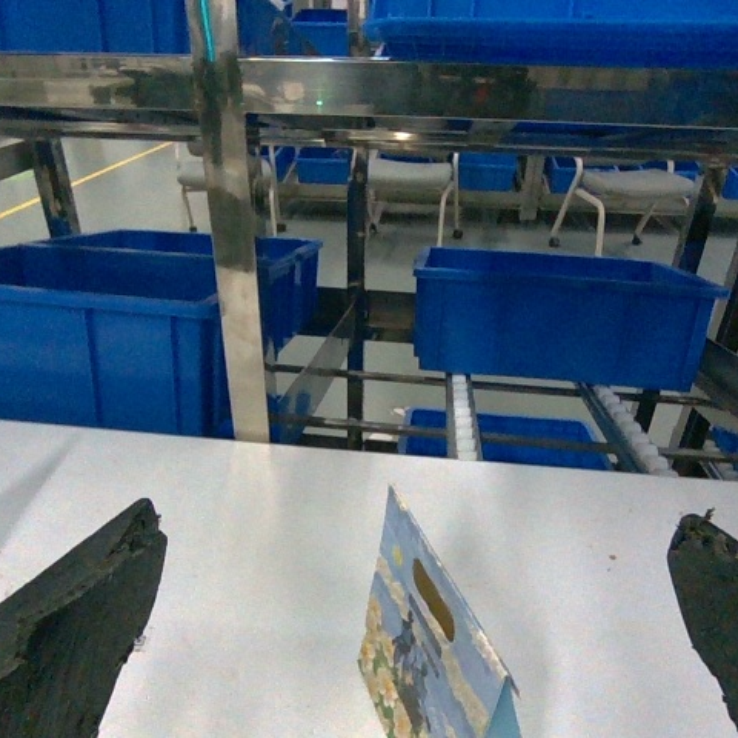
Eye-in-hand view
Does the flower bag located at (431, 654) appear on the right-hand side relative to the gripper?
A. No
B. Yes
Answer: B
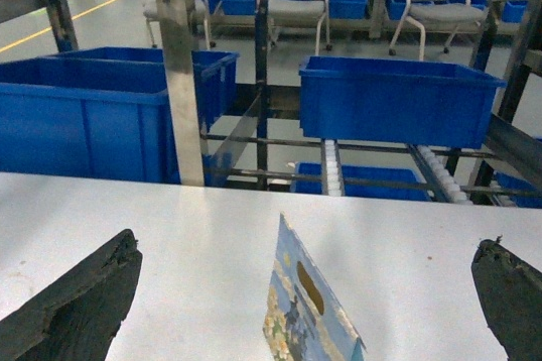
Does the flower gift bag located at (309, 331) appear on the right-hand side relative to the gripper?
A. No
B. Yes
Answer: B
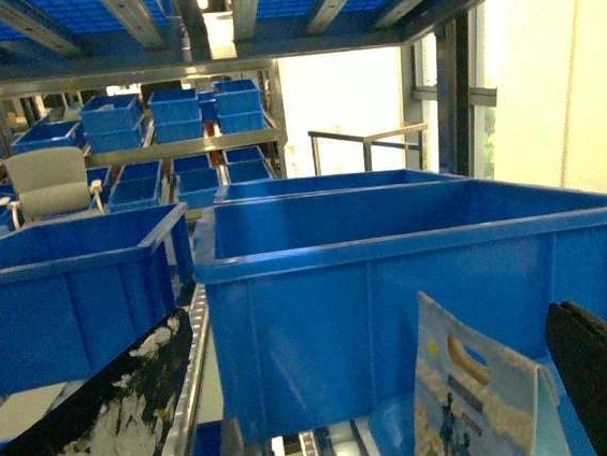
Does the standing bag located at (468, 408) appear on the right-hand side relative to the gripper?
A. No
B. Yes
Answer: B
